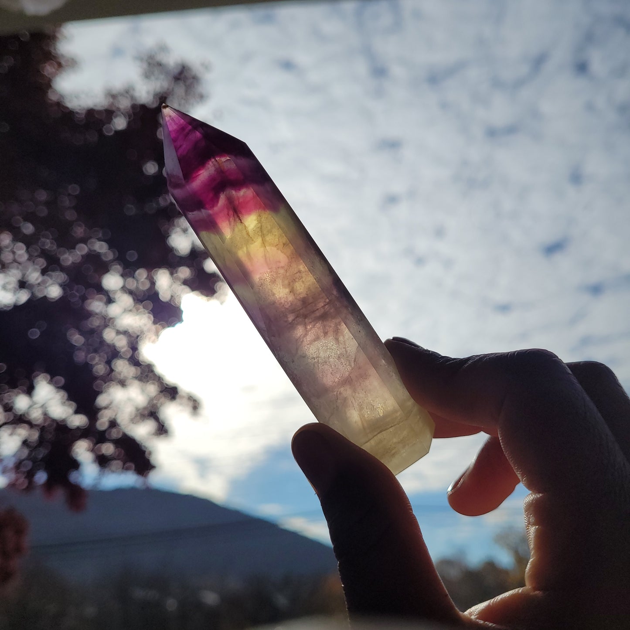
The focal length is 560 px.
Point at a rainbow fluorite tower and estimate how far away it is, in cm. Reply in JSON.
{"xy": [291, 291], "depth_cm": 11.8}
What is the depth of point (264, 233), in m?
0.12
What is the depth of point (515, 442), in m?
0.12
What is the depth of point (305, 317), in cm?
11.8
